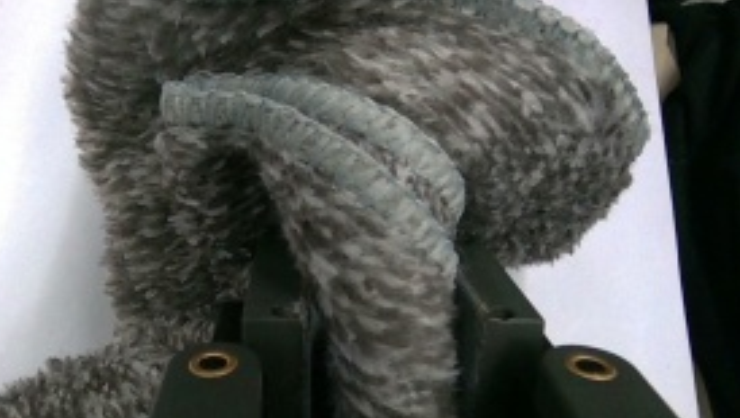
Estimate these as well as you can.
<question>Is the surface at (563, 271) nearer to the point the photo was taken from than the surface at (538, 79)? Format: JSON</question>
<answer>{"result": false}</answer>
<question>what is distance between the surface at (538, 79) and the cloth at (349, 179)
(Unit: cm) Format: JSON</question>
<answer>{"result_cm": 3.2}</answer>
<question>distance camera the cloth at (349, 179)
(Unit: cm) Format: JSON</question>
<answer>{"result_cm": 7.7}</answer>
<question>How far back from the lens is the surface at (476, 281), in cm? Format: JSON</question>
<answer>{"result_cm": 8.3}</answer>
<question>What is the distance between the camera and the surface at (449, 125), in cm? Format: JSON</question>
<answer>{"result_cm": 8.6}</answer>
